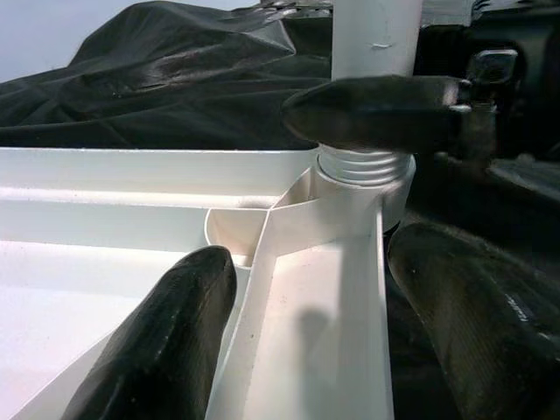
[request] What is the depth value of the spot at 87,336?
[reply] 16.2 cm
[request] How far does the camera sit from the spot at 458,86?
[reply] 12.6 cm
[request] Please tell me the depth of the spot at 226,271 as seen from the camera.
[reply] 9.2 cm
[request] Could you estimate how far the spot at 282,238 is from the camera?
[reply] 17.6 cm
